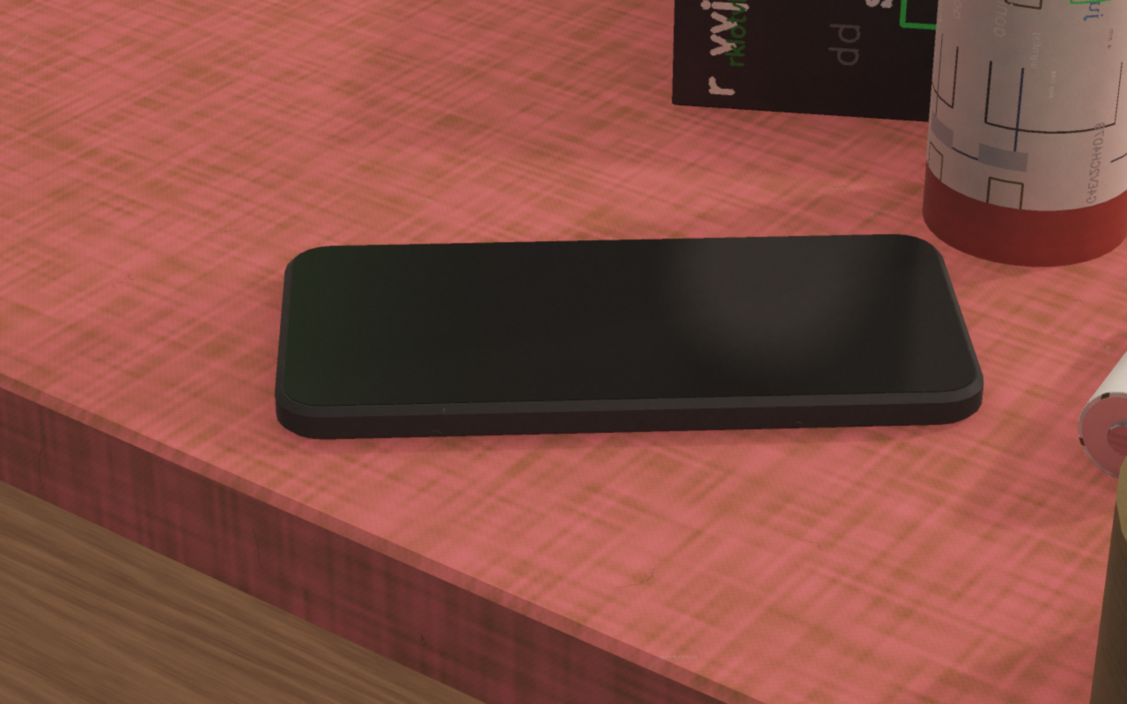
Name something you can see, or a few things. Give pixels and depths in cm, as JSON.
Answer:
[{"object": "phone", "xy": [622, 337], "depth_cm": 59.6}]

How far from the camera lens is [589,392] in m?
0.58

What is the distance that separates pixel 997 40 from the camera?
61.5 centimetres

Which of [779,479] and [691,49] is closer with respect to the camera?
[779,479]

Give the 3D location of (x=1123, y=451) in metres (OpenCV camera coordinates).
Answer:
(0.114, 0.020, 0.558)

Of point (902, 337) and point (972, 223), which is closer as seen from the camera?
point (902, 337)

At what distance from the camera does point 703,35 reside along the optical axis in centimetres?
70.1

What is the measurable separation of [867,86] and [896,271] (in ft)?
0.31

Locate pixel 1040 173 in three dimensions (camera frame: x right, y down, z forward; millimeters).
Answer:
(109, -41, 627)

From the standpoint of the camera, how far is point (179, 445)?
57.4cm

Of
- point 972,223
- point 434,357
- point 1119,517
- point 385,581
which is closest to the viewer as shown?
point 1119,517

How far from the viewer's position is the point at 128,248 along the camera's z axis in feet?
2.12

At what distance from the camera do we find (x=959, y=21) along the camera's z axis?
62.1 centimetres

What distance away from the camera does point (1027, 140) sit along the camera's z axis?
24.54 inches

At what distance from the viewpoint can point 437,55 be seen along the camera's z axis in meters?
0.74

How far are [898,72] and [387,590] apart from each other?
0.23 metres

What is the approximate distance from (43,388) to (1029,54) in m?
0.23

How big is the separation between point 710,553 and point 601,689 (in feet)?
0.12
